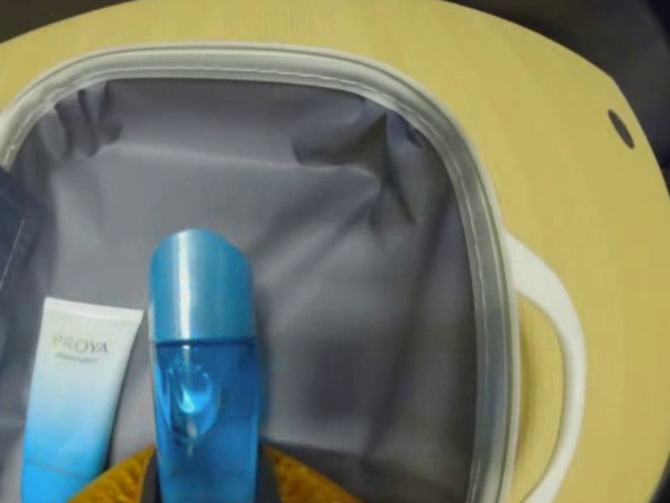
**Work out how far pixel (x=144, y=475) is from the camera's viewpoint.**
Approx. 4.3 inches

**What depth would a depth sensor at the camera report for pixel (x=256, y=243)?**
Approx. 7.2 inches

**Say whether pixel (x=65, y=218) sits closer to the lens than pixel (x=243, y=19) does. (Y/N)**
Y

**How much extra distance from the camera does pixel (x=544, y=399) have compared with pixel (x=450, y=126)?**
Approx. 1.1 inches

**What's the range from the camera to pixel (x=450, y=33)?**
Approx. 13.1 inches

